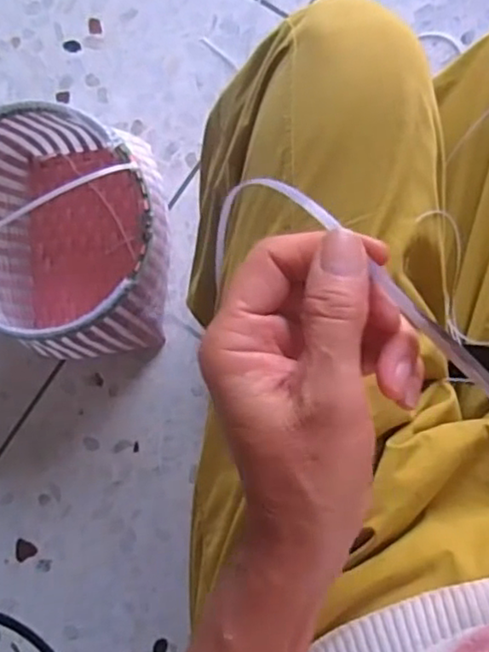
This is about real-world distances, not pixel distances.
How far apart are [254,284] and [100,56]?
28.50 inches

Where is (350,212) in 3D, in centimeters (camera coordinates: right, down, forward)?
(5.3, -5.6, 31.3)

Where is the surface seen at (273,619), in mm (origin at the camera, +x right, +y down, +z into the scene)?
(11, 109, 235)

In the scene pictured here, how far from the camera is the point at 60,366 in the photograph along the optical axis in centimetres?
82.7

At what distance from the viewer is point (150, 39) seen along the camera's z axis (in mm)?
836

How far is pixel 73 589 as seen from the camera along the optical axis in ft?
2.662

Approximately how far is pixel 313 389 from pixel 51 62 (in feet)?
2.583

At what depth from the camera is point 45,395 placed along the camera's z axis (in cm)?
83.0

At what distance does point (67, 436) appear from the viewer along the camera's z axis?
82.4 cm

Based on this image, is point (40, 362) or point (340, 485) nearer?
point (340, 485)

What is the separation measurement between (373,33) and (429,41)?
1.764 feet

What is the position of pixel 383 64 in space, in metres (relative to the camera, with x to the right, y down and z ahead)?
(0.070, -0.130, 0.317)

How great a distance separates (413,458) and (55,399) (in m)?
0.604

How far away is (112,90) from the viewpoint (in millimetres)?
839

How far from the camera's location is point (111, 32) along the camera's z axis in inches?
33.31

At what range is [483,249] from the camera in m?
0.396

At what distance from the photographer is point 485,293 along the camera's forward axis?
394 millimetres

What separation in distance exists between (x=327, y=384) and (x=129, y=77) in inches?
28.84

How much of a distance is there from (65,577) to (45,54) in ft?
2.243
